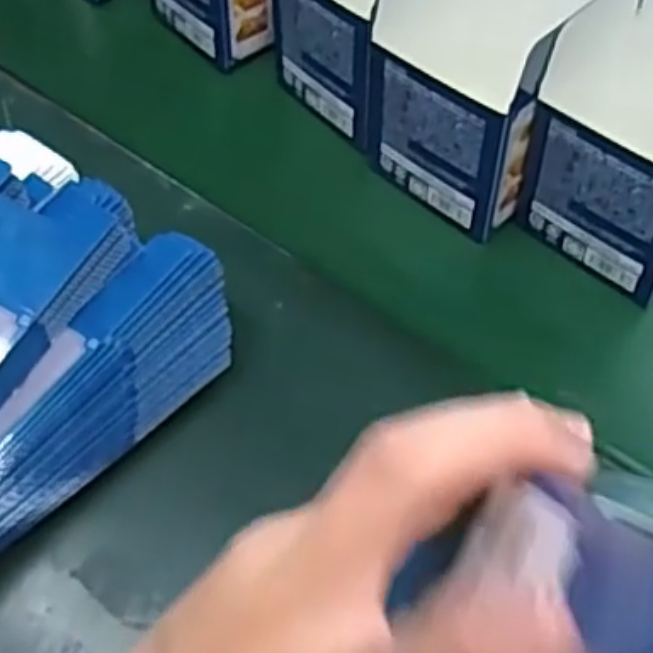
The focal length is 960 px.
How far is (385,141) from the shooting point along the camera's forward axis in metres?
0.50

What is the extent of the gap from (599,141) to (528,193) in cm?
6.3

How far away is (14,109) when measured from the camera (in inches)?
21.62

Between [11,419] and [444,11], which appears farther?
[444,11]

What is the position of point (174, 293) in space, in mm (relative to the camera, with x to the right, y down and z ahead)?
(-68, -15, 425)

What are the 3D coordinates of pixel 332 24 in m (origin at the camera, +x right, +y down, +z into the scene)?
(0.003, -0.155, 0.482)

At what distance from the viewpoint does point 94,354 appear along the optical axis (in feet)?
1.34

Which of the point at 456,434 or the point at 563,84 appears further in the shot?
the point at 563,84

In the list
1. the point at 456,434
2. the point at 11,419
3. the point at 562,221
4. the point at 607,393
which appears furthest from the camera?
the point at 607,393

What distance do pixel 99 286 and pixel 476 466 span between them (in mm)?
268

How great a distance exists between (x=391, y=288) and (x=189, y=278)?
5.54 inches

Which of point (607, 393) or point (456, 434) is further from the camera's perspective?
point (607, 393)

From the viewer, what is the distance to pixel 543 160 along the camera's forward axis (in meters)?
0.46

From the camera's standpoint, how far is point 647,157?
16.35 inches

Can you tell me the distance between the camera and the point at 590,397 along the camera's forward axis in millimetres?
537

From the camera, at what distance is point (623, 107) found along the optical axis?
0.42 m

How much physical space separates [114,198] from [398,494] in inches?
12.08

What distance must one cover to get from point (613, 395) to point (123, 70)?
0.38 metres

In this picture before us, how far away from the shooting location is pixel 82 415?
1.339ft

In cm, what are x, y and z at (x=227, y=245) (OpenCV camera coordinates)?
(-5.1, -4.2, 49.1)

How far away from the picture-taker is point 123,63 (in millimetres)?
650

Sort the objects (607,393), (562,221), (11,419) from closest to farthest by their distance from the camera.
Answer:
(11,419)
(562,221)
(607,393)

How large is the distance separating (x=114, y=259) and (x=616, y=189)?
228 millimetres
